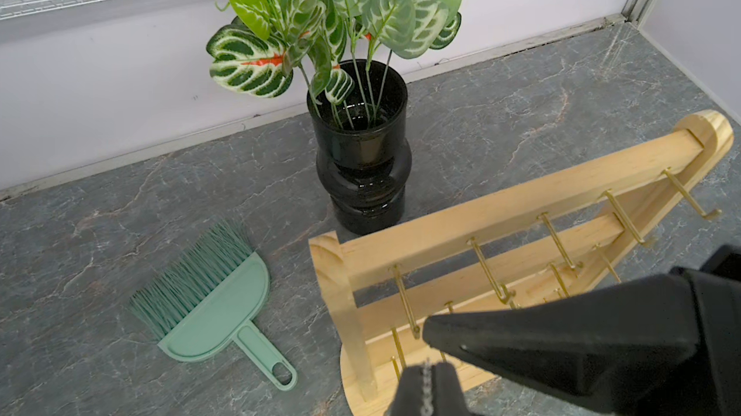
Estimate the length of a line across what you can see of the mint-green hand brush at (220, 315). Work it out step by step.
Real size ≈ 16.2 cm
Endpoints: (178, 260), (266, 375)
Apparent size = √((266 - 178)² + (375 - 260)²) = 145 px
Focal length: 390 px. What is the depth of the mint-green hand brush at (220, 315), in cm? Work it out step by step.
Distance from the camera = focal length · real size / apparent size = 390 · 16.2 / 145 = 43.6 cm
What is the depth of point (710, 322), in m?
0.099
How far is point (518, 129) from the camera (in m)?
0.586
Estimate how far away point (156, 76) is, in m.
0.496
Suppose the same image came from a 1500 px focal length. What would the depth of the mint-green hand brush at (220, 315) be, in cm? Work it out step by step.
Distance from the camera = focal length · real size / apparent size = 1500 · 16.2 / 145 = 167.6 cm
